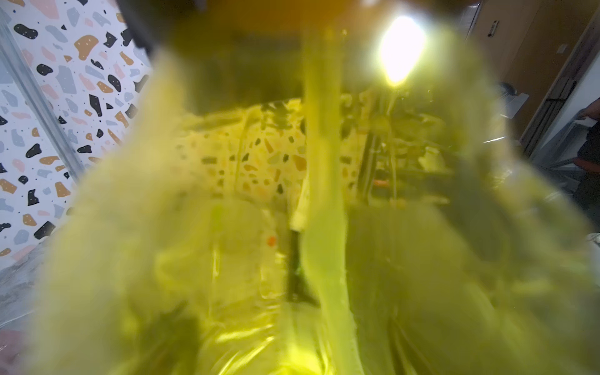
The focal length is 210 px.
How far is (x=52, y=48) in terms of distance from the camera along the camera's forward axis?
587 millimetres

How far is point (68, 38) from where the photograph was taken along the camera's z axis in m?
0.58

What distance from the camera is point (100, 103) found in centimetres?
66.9

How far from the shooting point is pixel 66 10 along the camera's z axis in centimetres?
55.2

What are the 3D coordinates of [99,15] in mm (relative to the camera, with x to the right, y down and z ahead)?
(-529, -456, 563)

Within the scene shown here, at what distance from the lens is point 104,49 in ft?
1.97

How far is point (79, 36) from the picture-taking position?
58.0 cm

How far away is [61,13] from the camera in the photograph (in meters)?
0.55

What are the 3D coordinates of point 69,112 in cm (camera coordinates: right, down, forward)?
(-73.0, -25.1, 67.4)

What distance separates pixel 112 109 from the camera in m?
0.68

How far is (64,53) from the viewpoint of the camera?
59.5 centimetres
